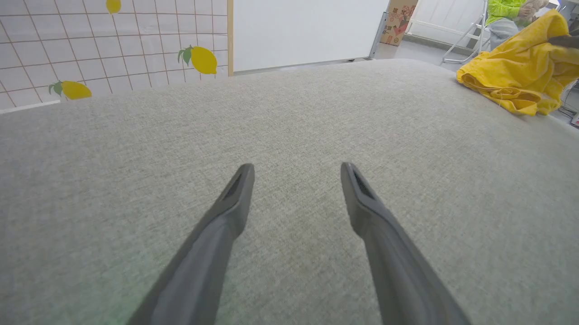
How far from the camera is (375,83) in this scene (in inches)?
11.80

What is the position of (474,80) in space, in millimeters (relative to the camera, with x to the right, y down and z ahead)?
(306, -124, 355)

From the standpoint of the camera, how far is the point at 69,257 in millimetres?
82

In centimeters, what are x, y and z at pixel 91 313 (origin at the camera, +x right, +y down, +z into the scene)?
(-6.7, 5.4, 7.0)

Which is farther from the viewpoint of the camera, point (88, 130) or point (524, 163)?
point (524, 163)

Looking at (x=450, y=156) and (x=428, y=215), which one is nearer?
(x=428, y=215)

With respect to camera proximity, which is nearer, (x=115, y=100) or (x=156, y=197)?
(x=156, y=197)

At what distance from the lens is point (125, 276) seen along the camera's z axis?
0.08 metres

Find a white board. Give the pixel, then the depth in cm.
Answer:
[308, 31], 107.8 cm

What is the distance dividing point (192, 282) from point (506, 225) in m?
0.18

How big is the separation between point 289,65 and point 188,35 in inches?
23.53

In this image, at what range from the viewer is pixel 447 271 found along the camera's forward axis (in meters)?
0.10

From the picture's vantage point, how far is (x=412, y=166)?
16.0 cm

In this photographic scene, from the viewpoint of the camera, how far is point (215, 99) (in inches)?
7.84

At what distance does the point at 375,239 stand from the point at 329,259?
3.5 cm

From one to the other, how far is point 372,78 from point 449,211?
0.23m

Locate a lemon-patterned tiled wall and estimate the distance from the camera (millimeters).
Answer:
[113, 40], 523 millimeters

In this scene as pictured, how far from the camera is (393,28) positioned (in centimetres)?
234.9

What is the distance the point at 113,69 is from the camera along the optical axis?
1.836 feet

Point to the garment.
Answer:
[520,76]
